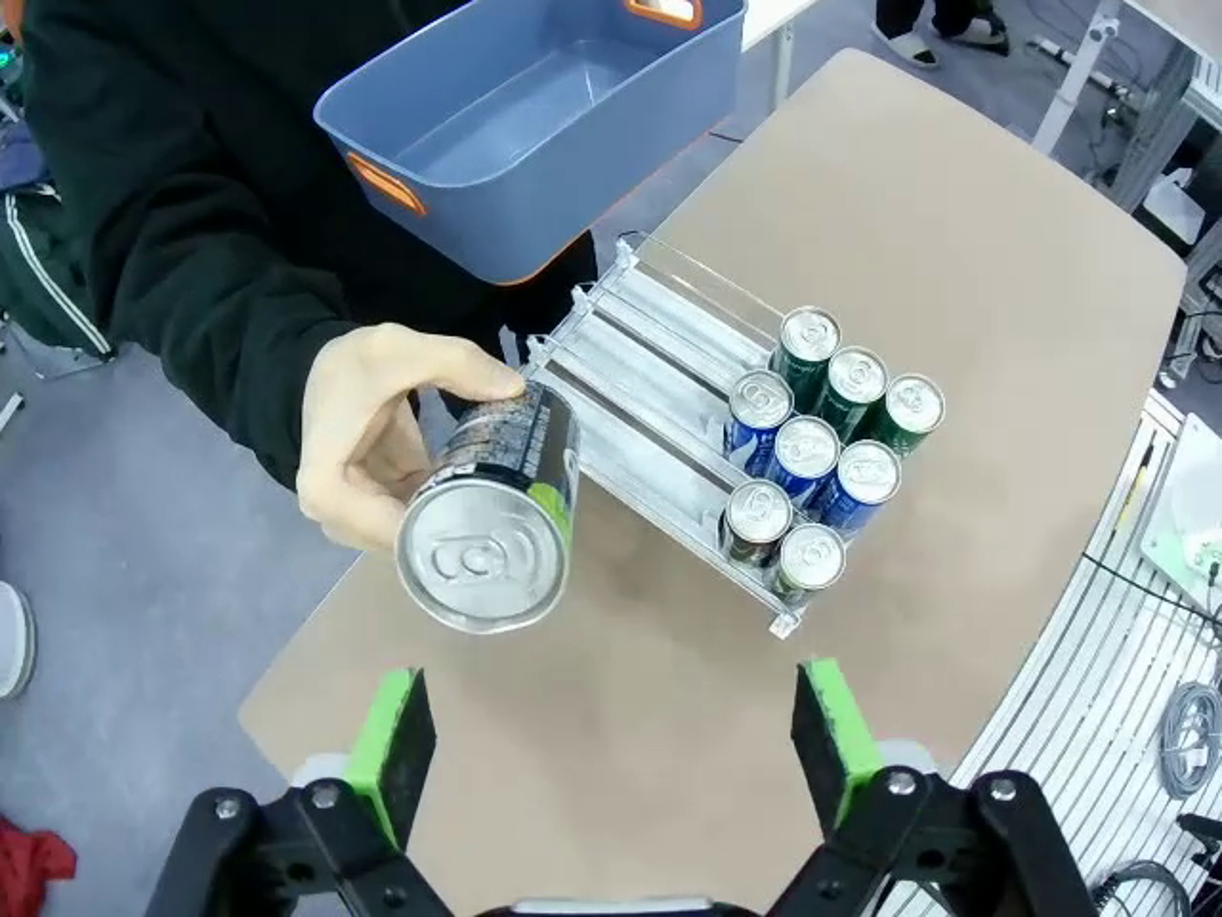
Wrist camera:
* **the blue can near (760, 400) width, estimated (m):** 0.043
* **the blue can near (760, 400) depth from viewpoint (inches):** 21.3
